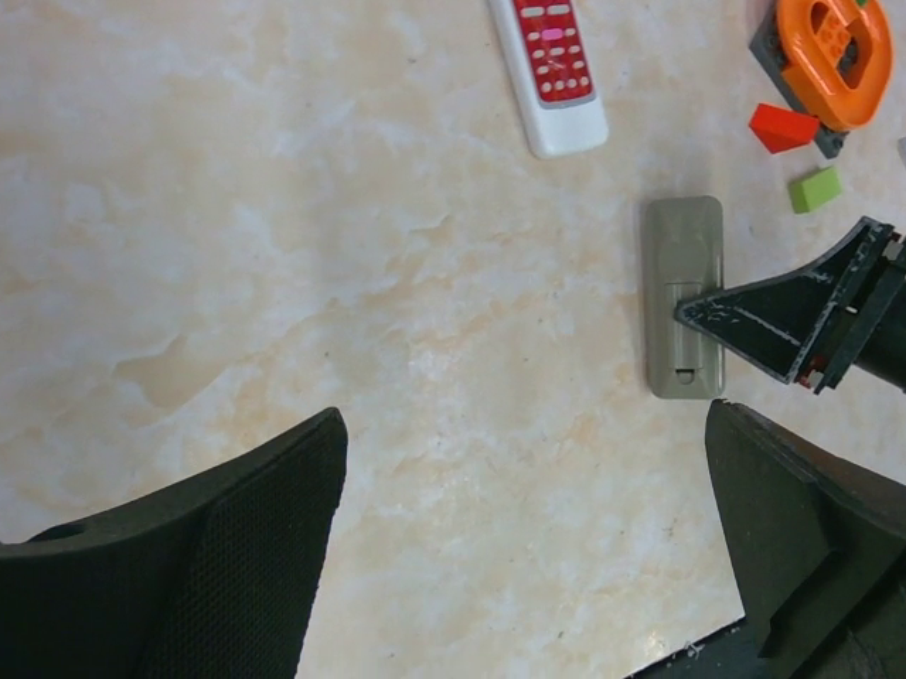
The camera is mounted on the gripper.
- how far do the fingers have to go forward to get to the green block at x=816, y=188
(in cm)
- 33.9 cm
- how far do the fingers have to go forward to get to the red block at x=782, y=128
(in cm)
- 34.9 cm
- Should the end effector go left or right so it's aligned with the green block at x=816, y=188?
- right
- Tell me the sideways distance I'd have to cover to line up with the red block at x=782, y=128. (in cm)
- 19.1 cm to the right
